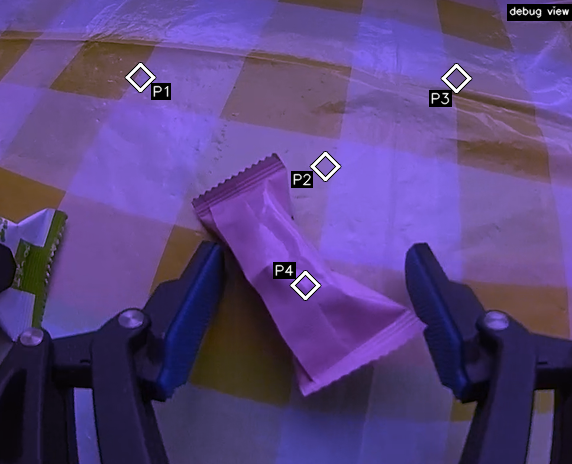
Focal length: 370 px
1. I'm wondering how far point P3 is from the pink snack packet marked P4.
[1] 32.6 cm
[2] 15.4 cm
2
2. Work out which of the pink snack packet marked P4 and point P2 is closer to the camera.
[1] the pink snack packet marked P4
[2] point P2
1
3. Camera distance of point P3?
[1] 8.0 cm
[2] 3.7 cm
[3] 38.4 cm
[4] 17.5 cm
4
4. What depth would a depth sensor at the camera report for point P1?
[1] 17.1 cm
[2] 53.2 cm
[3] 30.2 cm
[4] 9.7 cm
1
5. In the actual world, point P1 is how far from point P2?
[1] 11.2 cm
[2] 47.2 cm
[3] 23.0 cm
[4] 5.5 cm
1
